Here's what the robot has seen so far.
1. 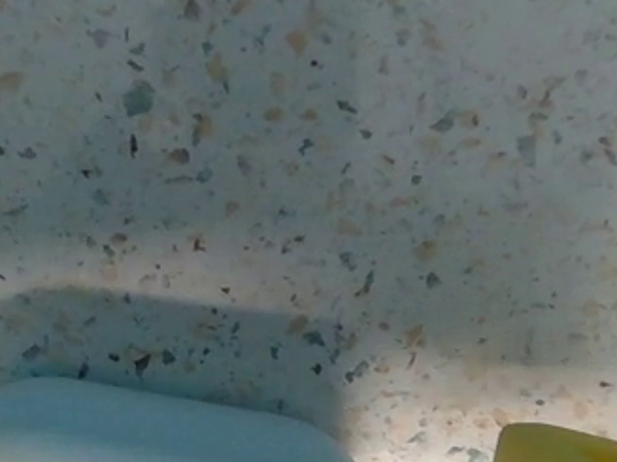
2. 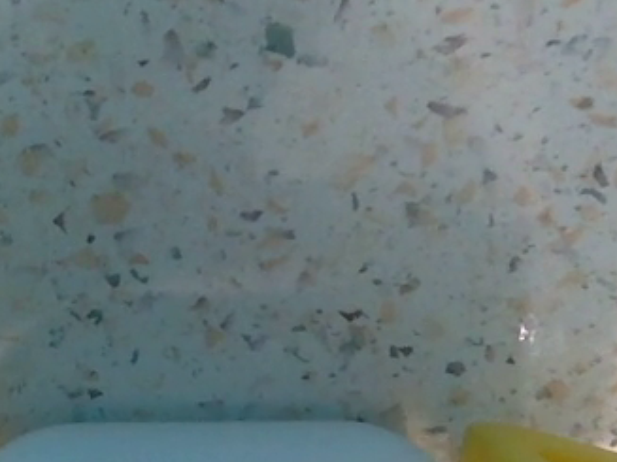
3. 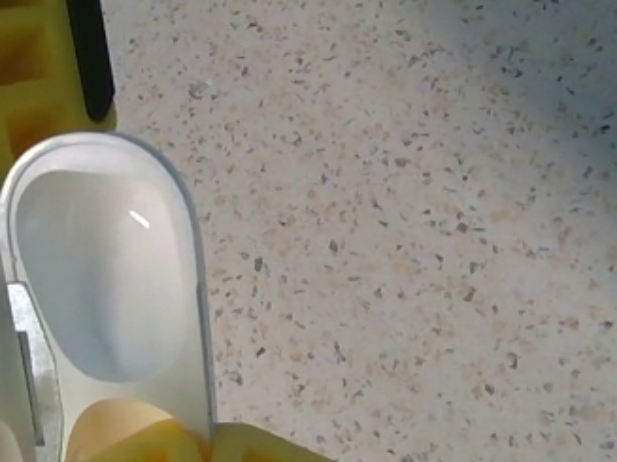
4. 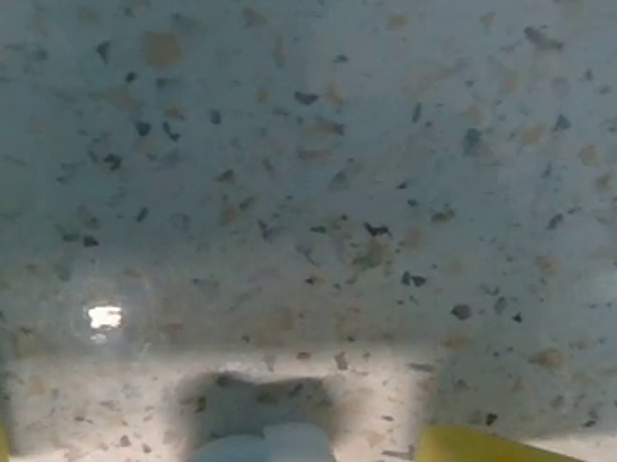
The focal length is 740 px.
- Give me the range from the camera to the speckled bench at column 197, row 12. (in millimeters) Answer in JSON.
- {"value_mm": 75}
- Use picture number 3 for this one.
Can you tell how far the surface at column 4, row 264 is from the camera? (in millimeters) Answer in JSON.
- {"value_mm": 84}
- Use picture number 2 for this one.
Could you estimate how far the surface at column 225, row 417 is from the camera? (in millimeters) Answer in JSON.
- {"value_mm": 95}
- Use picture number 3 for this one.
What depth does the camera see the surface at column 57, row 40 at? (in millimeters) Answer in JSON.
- {"value_mm": 105}
